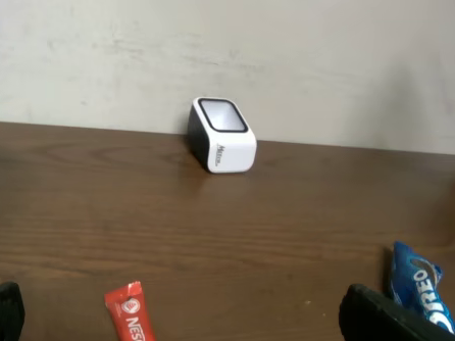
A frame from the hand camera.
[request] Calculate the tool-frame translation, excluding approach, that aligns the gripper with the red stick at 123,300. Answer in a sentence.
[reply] The alignment correction needed for the red stick at 123,300 in gripper coordinates is 48 millimetres to the left and 144 millimetres down.
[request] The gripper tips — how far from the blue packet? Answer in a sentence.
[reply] The distance separating the blue packet from the fingertips is 335 millimetres.
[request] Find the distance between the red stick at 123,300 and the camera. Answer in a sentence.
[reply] Relative to the camera, the red stick at 123,300 sits at a depth of 286 millimetres.
